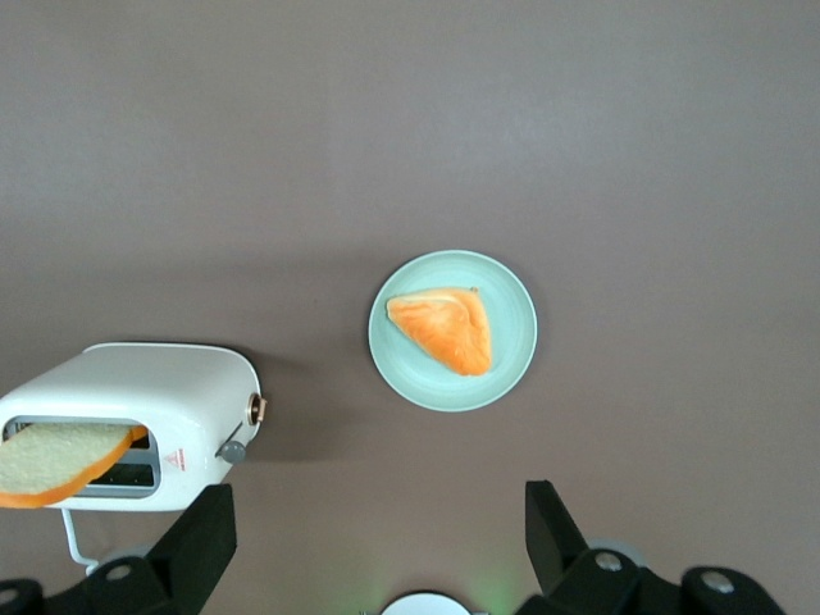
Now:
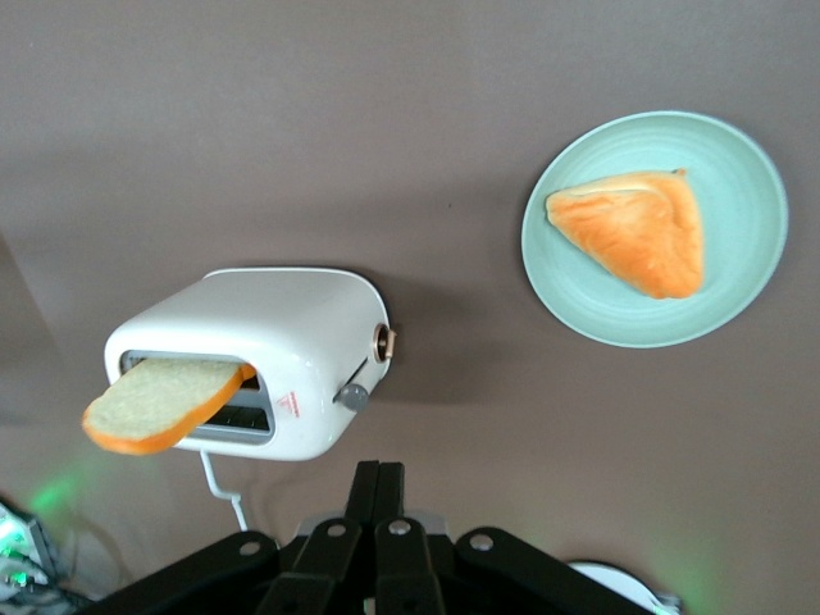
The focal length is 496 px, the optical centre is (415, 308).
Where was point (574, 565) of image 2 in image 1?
[410, 597]
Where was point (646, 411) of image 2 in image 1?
[459, 460]
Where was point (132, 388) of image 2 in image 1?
[22, 451]
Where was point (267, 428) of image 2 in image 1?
[151, 483]
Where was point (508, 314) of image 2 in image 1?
[357, 386]
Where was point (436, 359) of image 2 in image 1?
[298, 423]
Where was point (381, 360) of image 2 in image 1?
[253, 423]
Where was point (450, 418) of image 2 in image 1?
[308, 473]
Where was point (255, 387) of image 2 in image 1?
[145, 446]
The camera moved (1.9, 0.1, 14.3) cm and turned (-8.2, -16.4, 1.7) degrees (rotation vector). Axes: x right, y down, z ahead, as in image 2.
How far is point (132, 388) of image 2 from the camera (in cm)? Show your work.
Match in image 1: (22, 451)
Lens distortion: small
Corrected for the turn = (22, 451) rotated by (8.2, 16.4, -1.7) degrees = (224, 368)
Disparity in x = 224 - 132 = 92 px
Pixels from centre = 224 - 415 = -191 px
Depth = (focal length · move right - pixels from centre · move ahead) / disparity = (496 · 1.9 - (-191) · 14.3) / 92 = (942.4 - (-2731.3)) / 92 = 3673.7 / 92 = 39.9 cm
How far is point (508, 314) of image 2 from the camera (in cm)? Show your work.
Match in image 1: (357, 386)
Lens distortion: small
Corrected for the turn = (357, 386) rotated by (8.2, 16.4, -1.7) degrees = (501, 314)
Disparity in x = 501 - 508 = -7 px, too small to triangulate
Depth ≈ 48.9 cm
